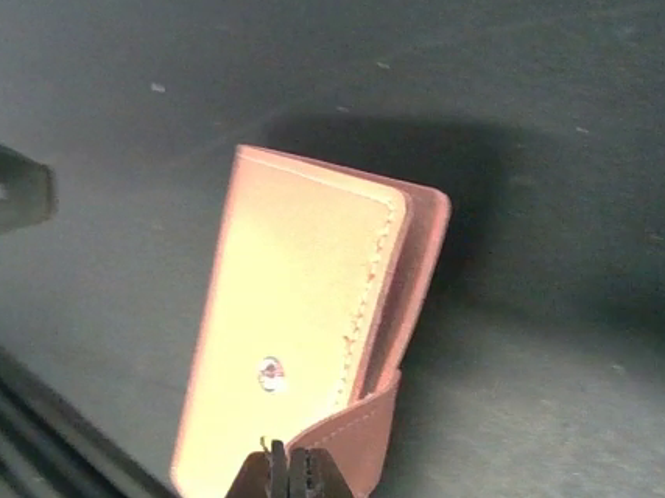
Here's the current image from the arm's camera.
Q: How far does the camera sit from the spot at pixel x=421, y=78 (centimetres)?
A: 16.5 centimetres.
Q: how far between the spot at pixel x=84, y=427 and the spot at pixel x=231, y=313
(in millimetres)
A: 121 millimetres.
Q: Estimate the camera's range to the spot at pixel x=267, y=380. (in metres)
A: 0.152 metres.
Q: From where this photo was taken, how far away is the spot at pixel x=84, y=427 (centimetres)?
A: 24.2 centimetres.
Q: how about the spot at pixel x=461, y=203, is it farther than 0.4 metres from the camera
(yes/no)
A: No.
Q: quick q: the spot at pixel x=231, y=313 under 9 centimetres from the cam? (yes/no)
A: No.
